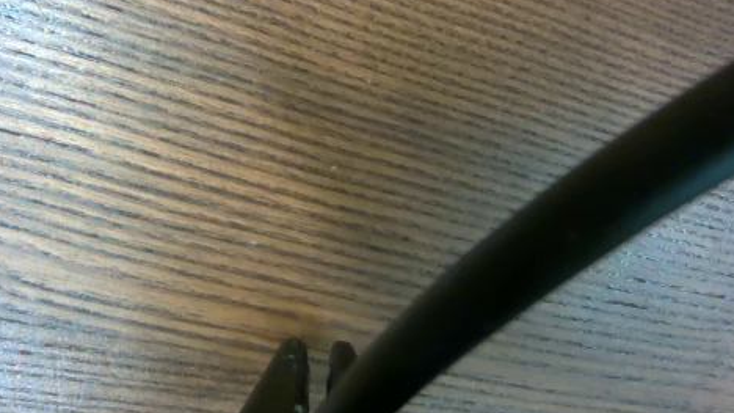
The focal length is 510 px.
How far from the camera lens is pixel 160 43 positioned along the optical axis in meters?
0.085

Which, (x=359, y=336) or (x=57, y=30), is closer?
(x=57, y=30)

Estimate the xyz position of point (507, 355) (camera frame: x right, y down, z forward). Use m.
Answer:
(0.031, 0.033, 0.118)

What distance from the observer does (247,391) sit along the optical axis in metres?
0.104

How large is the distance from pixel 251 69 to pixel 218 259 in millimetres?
37

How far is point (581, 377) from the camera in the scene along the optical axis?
0.406 feet

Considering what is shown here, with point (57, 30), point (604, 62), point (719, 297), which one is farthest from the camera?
point (719, 297)

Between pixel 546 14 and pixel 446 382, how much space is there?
0.079m

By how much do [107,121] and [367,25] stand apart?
0.050 m

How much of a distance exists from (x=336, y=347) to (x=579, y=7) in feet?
0.267

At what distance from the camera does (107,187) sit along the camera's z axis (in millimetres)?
89

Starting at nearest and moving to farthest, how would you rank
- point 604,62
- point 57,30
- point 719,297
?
point 57,30
point 604,62
point 719,297

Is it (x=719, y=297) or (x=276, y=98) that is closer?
(x=276, y=98)

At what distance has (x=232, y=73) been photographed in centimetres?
9.0

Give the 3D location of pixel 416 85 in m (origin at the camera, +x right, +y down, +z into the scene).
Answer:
(0.009, -0.023, 0.098)

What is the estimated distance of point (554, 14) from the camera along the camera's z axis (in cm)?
10.2

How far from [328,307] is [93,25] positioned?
6.8cm

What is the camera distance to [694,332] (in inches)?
5.06

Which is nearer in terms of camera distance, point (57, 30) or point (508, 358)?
point (57, 30)

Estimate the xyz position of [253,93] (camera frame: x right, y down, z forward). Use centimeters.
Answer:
(-2.1, -2.1, 9.1)

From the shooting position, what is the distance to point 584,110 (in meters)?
0.108

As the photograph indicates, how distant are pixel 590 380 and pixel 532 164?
0.055 m

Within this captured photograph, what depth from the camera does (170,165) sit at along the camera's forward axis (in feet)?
0.297
